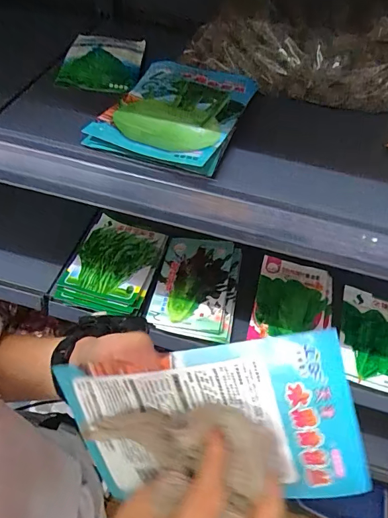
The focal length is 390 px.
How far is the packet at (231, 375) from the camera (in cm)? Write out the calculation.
Edge pixels: (86, 445), (355, 409)
Real size ~ 18.3 cm
Size in pixels = sqrt((355 - 86)**2 + (445 - 409)**2) = 271 px
Distance = focal length * real size / size in pixels = 390 * 18.3 / 271 = 26.3 cm
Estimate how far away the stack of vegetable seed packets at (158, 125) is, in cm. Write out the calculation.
Edge pixels: (84, 126), (220, 160)
Real size ~ 15.9 cm
Size in pixels = sqrt((220 - 84)**2 + (160 - 126)**2) = 140 px
Distance = focal length * real size / size in pixels = 390 * 15.9 / 140 = 44.3 cm
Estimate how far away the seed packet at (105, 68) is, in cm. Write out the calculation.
Edge pixels: (63, 60), (140, 68)
Real size ~ 10.3 cm
Size in pixels = sqrt((140 - 63)**2 + (68 - 60)**2) = 77 px
Distance = focal length * real size / size in pixels = 390 * 10.3 / 77 = 52.2 cm
